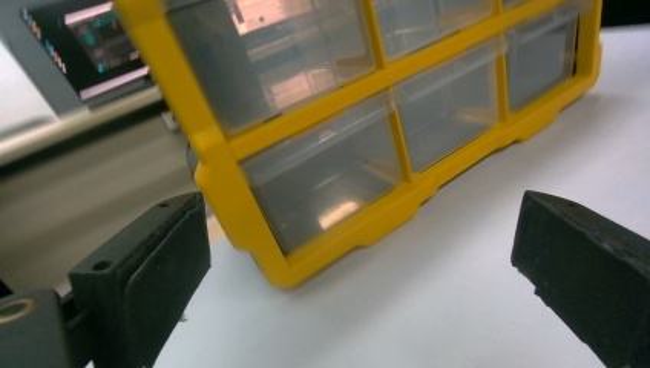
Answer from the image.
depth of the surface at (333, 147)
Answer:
Estimated at 22.6 centimeters.
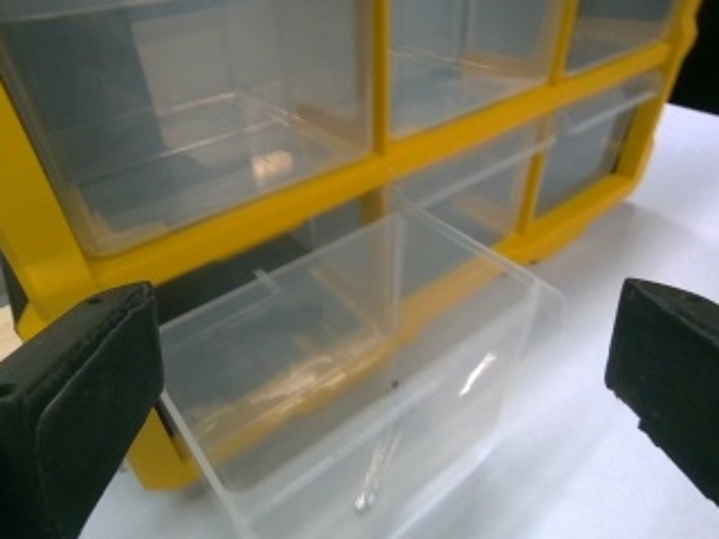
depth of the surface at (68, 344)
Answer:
Estimated at 6.8 centimeters.
